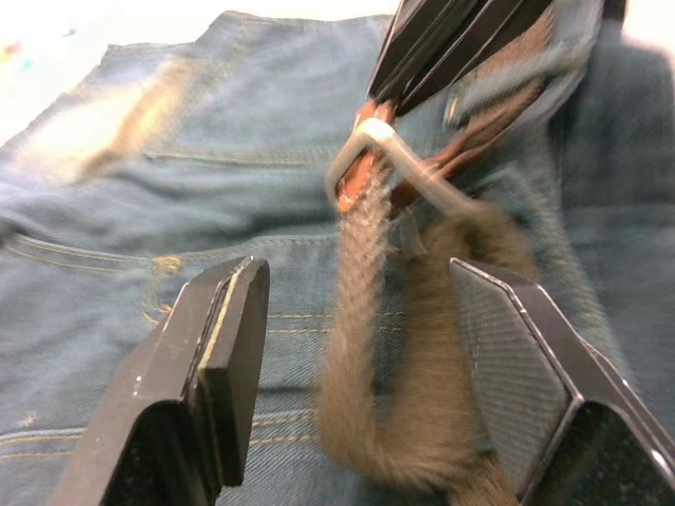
Query: What's the camera's distance to the braided belt at [364, 348], in centimetres? Roughly is fine. Spell it out.
Result: Twelve centimetres.
Query: Please tell me whether point [514, 226] or point [301, 263] is farther from the camera.
Result: Point [301, 263].
Query: How far off is point [19, 302] from whoever took this picture, in centimetres? Roughly is fine. Spell it out.
Result: Twenty-one centimetres.
Query: what's the real distance the braided belt at [364, 348] to point [514, 226]
Answer in centimetres. Roughly is fine. Spell it out.
Result: Six centimetres.
Query: how far away is point [425, 17] from point [256, 211]
Answer in centimetres. Roughly is fine. Spell it out.
Result: Eleven centimetres.
Query: I want the depth gap: how far behind point [394, 65] is point [72, 102], in centimetres? Roughly is fine. Spell it out.
Result: Twenty-seven centimetres.
Query: Is point [425, 17] or is point [256, 211] the farther one from the camera?
Result: Point [256, 211].
